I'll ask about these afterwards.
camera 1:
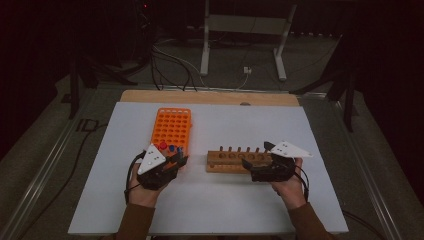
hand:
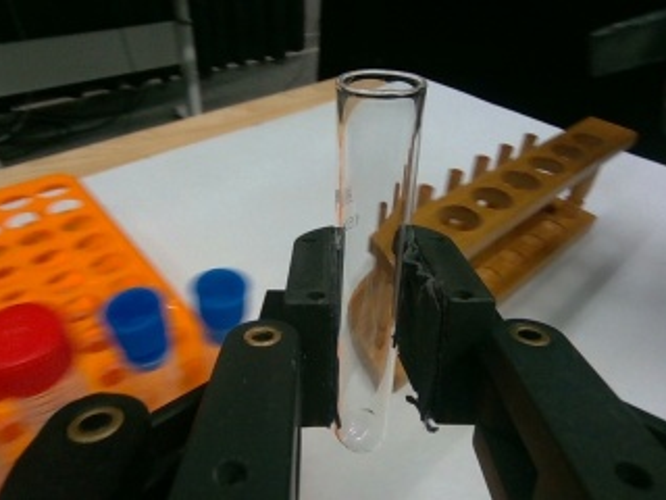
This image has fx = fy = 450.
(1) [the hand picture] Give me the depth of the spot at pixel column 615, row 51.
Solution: 0.260 m
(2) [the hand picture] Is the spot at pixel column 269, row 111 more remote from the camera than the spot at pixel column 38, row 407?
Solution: Yes
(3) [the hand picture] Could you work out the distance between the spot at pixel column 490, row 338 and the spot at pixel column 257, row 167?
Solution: 0.367 m
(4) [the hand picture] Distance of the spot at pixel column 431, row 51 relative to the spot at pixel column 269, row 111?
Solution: 0.809 m
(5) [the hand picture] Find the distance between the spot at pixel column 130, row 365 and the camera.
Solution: 0.121 m
